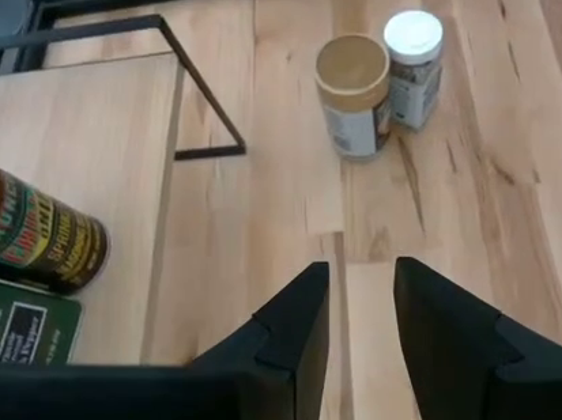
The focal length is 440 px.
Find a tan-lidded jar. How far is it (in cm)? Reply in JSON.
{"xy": [353, 64], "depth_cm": 33.3}
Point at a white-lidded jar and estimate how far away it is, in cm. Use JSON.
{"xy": [412, 29], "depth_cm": 34.1}
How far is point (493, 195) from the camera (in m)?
0.392
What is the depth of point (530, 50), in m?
0.445
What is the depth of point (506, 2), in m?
0.474
